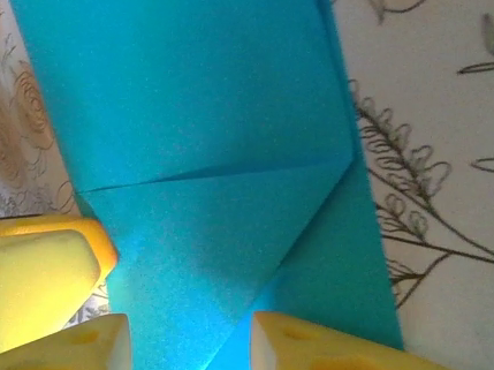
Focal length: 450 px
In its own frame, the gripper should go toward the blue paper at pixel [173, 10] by 0 centimeters left and 6 centimeters up.
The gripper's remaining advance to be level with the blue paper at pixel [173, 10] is 2 centimeters.
